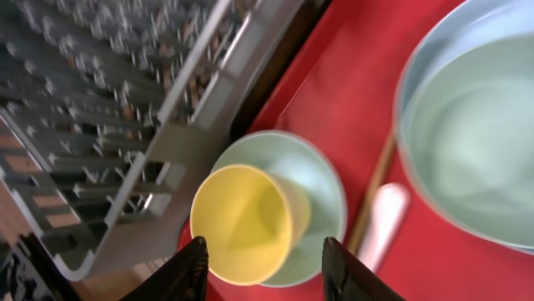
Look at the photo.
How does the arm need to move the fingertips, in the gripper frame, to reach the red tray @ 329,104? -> right by 5.8cm, up by 0.6cm and forward by 16.9cm
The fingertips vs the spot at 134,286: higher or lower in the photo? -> higher
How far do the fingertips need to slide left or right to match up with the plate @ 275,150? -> right by 0.9cm
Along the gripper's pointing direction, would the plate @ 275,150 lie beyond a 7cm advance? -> yes
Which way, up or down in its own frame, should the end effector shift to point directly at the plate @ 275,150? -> down
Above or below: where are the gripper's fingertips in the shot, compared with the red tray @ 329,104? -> below
